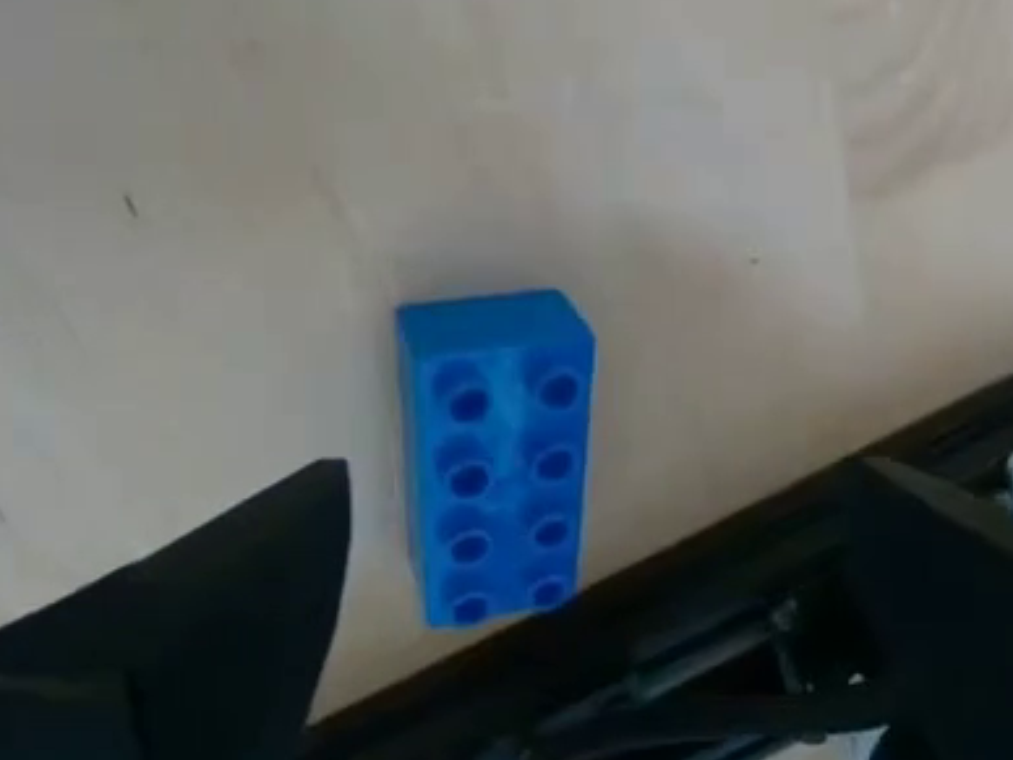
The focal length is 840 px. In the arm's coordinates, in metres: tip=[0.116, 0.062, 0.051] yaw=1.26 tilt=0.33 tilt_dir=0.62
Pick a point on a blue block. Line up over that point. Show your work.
Blue block: at (494, 351)
Going straight down, the gripper lands at: (534, 361)
Gap right in the picture ~ -0.006 m
Gap up in the picture ~ 0.003 m
Picture right, in the arm's axes = (cos(yaw), sin(yaw)) = (cos(1.26), sin(1.26)) = (0.306, 0.952)
Picture up, in the arm's axes = (-sin(yaw), cos(yaw)) = (-0.952, 0.306)
Move = gap right * picture right + gap up * picture up = -0.006 * (0.306, 0.952) + 0.003 * (-0.952, 0.306) = (-0.005, -0.005) m
Target = tip + move = (0.116, 0.062) + (-0.005, -0.005) = (0.111, 0.057) m
Distance to move = sqrt((-0.005)**2 + (-0.005)**2) = 0.007 m
Lined up to begin with (within 0.02 m)? 0.007 < 0.02, so yes
